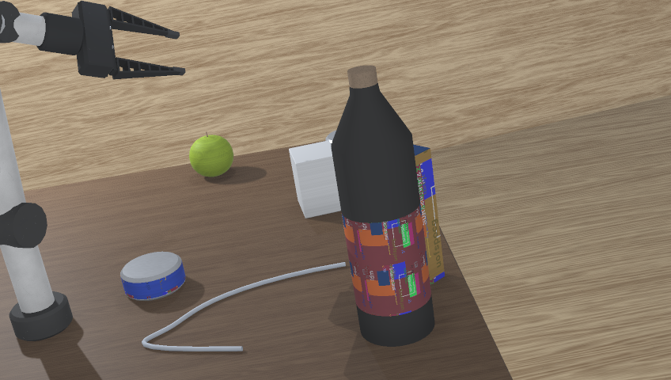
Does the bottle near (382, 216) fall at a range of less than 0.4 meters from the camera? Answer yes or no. No.
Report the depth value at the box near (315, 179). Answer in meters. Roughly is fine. 1.3 meters.
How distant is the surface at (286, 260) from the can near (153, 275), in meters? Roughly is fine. 0.2 meters.
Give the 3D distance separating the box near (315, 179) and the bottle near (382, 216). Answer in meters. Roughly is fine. 0.4 meters.
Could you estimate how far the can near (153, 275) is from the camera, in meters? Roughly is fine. 1.2 meters.
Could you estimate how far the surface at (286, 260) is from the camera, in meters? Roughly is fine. 1.2 meters.
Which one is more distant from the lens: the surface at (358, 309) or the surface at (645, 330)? The surface at (645, 330).
